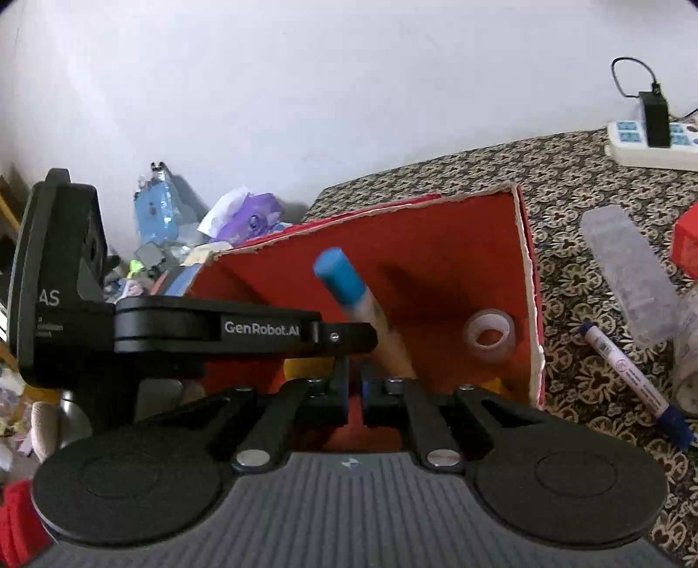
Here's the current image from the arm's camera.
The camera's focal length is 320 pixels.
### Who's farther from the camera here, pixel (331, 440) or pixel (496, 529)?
pixel (331, 440)

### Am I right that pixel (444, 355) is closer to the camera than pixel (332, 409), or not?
no

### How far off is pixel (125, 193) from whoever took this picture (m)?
around 0.917 m

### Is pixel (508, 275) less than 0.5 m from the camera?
yes

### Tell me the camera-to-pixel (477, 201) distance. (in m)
around 0.188 m

